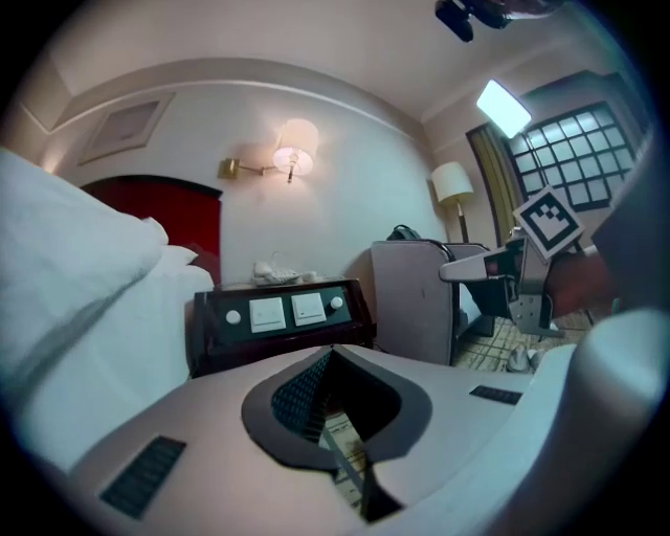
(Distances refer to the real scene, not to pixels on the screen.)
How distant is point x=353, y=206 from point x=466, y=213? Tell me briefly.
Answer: Roughly 152.1 cm in a straight line.
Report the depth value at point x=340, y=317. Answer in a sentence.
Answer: It's 46.5 cm away.
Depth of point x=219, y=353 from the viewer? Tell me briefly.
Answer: 30.3 cm.
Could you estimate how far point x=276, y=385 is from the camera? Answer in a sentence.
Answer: That's 6.1 cm.
